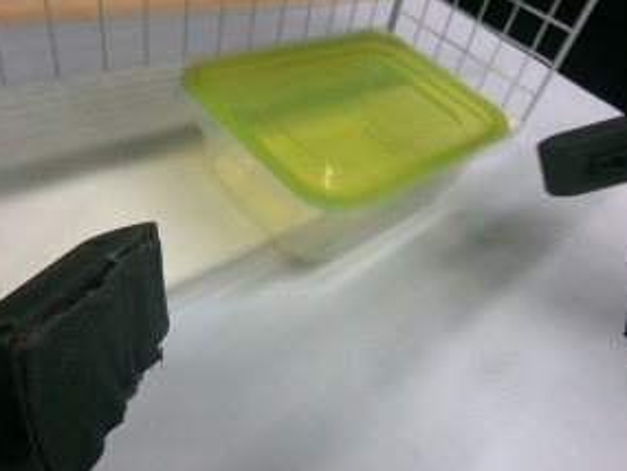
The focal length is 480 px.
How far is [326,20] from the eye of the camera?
41.5cm

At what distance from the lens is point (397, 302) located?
0.764 ft

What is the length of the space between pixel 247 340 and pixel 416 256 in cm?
10.5

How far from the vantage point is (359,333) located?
216 millimetres

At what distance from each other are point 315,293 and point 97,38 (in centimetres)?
22.4

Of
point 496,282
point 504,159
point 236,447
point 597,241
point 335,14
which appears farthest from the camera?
point 335,14

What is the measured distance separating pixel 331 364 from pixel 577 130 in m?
0.14

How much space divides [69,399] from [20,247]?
15.2 cm

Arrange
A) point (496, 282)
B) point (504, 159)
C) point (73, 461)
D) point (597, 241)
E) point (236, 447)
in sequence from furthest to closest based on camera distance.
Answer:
point (504, 159)
point (597, 241)
point (496, 282)
point (236, 447)
point (73, 461)

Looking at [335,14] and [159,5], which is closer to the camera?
[159,5]

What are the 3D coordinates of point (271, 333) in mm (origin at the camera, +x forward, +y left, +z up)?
(207, 17, -42)

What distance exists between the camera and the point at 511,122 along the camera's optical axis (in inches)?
14.30

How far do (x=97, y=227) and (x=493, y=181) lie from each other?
0.25m

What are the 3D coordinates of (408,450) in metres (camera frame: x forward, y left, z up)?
(0.184, -0.037, -0.083)

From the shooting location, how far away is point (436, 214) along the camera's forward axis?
0.28 meters

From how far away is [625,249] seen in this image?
30.4 cm

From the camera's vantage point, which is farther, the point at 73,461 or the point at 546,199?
the point at 546,199

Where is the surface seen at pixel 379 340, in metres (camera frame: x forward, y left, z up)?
(0.216, -0.030, -0.047)

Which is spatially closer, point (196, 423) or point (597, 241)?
point (196, 423)

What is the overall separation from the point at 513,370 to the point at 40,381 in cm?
20.9

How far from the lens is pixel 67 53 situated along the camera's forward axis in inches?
11.51

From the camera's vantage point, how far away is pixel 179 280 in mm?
200

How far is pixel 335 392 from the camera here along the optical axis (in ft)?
0.64
